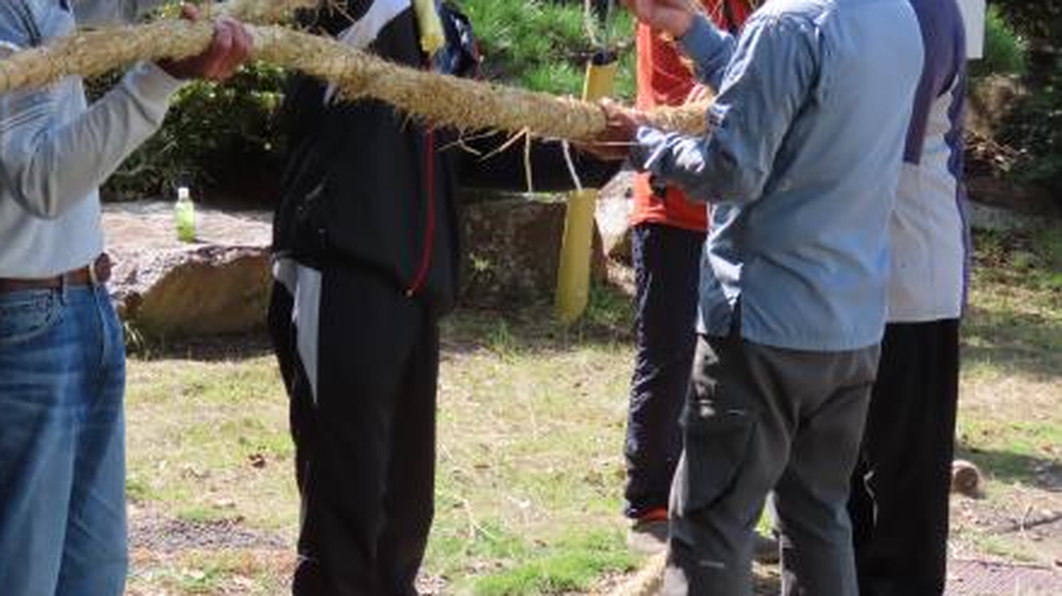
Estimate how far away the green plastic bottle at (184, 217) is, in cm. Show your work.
Opposite edges: (184, 185), (186, 242)
Physical size ≈ 25.7 cm
Apparent size = √((186 − 184)² + (242 − 185)²) = 57 px
Focal length ≈ 3480 px
Distance = focal length × physical size ÷ apparent size = 3480 × 25.7 ÷ 57 = 1569.1 cm
